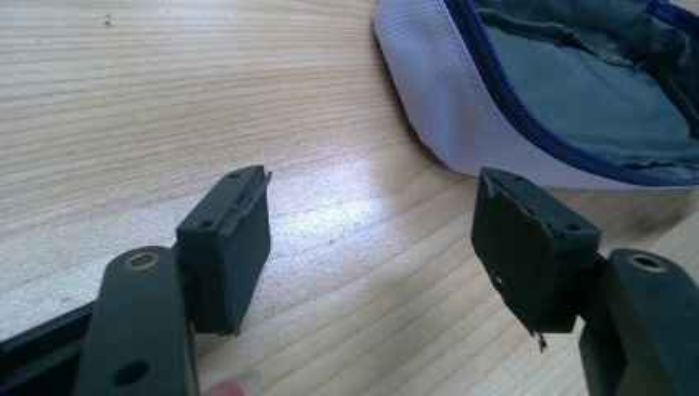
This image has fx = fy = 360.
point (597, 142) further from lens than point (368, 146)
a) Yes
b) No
a) Yes
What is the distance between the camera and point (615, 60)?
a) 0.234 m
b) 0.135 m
a) 0.234 m
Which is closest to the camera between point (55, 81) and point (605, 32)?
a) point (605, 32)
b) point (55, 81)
b) point (55, 81)
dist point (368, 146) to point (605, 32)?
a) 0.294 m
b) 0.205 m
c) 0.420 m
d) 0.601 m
b) 0.205 m
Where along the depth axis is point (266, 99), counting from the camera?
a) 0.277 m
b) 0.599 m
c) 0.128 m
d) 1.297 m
c) 0.128 m
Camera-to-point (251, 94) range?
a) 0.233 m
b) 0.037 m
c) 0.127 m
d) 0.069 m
c) 0.127 m
